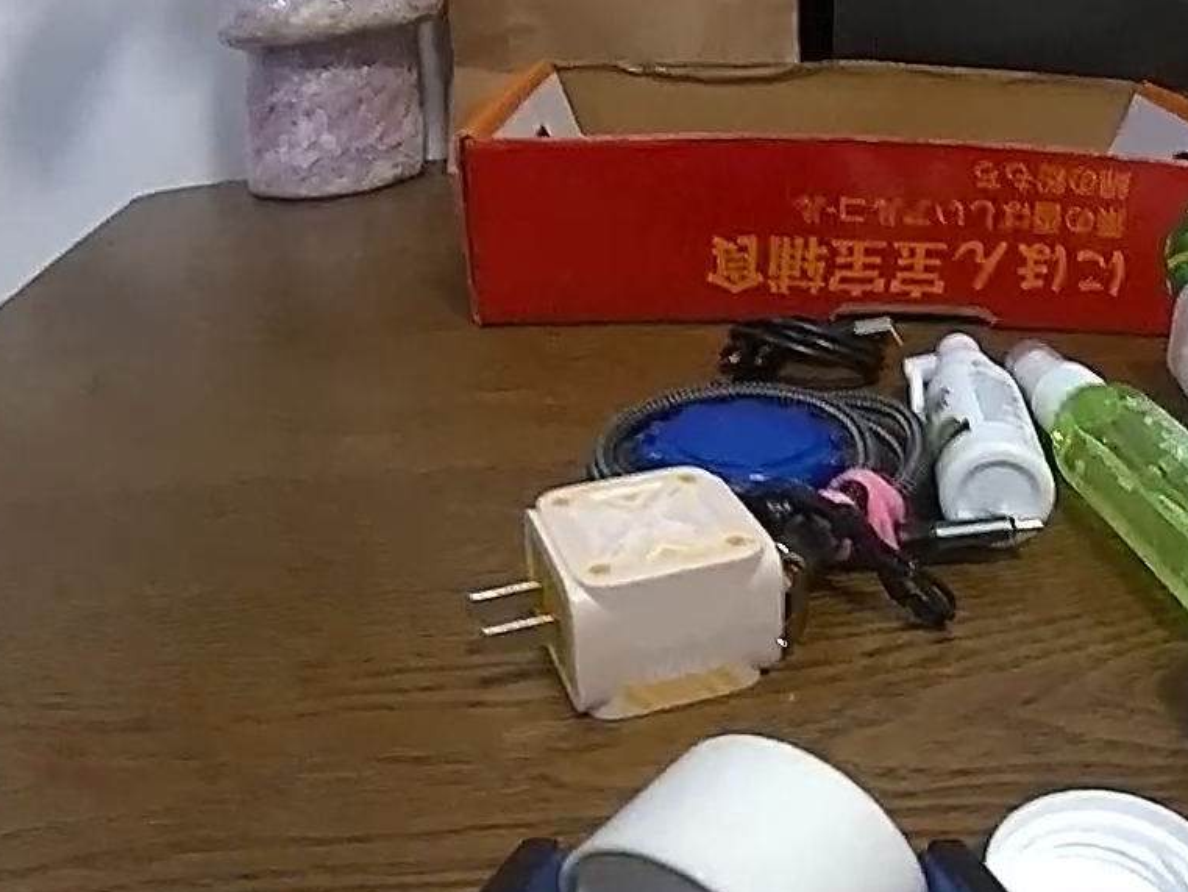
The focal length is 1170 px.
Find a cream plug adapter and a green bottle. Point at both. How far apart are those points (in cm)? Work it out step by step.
Cream plug adapter: at (653, 588), depth: about 21.7 cm
Green bottle: at (1174, 497), depth: about 26.0 cm
Difference across the image: about 11.9 cm
Depth difference = 26.0 - 21.7 = 4.3 cm
Total distance = sqrt(difference across the image^2 + depth difference^2) = sqrt(11.9^2 + 4.3^2) = 12.7 cm
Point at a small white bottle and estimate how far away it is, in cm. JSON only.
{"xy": [979, 453], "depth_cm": 27.4}
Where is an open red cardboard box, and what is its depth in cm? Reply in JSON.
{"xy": [887, 256], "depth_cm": 40.5}
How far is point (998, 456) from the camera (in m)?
0.274
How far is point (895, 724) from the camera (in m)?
0.230
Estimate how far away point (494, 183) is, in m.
0.384
